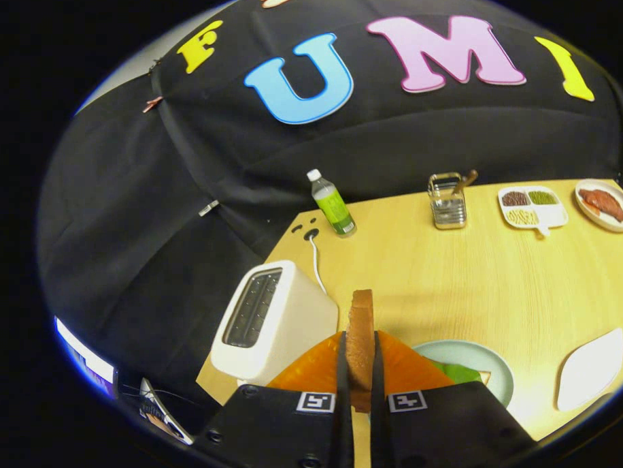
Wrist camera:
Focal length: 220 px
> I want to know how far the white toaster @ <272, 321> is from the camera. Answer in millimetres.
Roughly 240 mm.
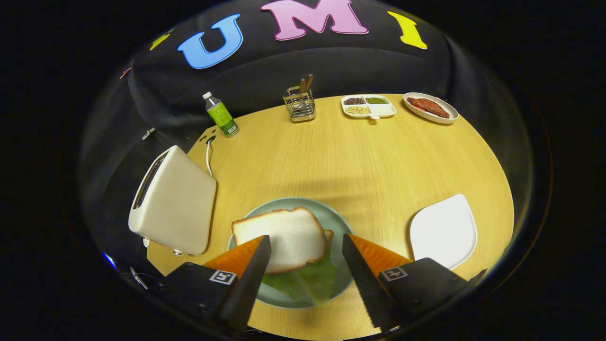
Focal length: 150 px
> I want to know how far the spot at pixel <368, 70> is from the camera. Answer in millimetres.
Roughly 438 mm.
